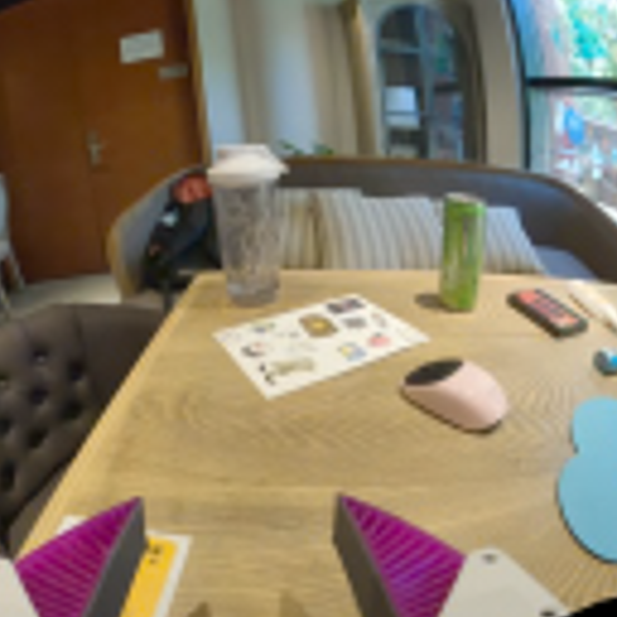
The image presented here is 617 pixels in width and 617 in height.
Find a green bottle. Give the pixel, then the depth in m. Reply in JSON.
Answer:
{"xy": [460, 253], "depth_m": 0.526}

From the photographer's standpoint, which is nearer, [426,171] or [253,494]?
[253,494]

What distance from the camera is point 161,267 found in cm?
123.5

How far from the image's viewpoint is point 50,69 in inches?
94.41

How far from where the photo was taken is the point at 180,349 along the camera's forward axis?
0.48 m

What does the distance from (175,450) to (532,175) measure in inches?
67.69

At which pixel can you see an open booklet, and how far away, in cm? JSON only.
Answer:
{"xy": [310, 344], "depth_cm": 48.3}

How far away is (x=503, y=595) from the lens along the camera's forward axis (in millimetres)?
76

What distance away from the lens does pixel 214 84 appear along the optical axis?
259.5cm

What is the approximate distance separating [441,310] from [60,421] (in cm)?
66.4

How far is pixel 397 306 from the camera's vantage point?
572 mm

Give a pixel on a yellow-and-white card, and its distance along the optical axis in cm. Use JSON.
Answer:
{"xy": [147, 609], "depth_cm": 19.0}

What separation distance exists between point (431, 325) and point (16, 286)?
3495mm

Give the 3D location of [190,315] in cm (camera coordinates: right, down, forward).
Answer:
(-16.1, 0.9, 56.2)

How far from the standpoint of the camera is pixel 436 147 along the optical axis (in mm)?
2523

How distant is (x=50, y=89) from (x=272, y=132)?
176.5 cm

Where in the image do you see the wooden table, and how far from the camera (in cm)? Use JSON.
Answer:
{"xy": [291, 469], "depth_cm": 30.7}

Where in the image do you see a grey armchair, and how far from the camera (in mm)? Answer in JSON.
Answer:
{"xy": [7, 416], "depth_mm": 547}

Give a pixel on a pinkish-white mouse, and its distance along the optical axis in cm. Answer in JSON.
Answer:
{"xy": [455, 397], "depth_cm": 34.8}

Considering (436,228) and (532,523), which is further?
(436,228)

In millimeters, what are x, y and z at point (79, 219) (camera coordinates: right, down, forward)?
(-1749, -736, 2899)

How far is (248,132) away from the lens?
9.039 feet

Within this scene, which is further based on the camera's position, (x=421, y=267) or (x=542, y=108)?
(x=542, y=108)
